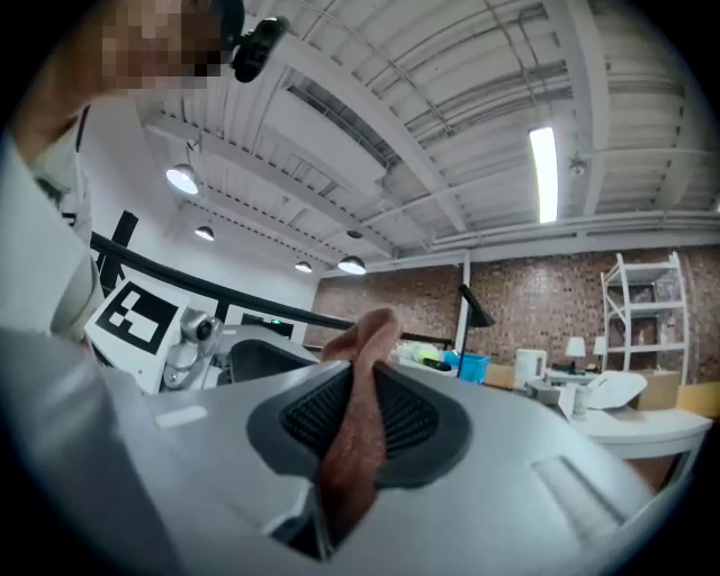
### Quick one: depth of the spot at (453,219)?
2.4 metres

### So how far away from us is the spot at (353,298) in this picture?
5.0 metres

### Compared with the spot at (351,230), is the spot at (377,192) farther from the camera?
No

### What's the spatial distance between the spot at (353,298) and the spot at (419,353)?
4.3 metres

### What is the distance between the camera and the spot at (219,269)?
4.3 metres

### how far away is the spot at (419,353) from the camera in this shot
0.8 metres

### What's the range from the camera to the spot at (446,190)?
1.9 metres

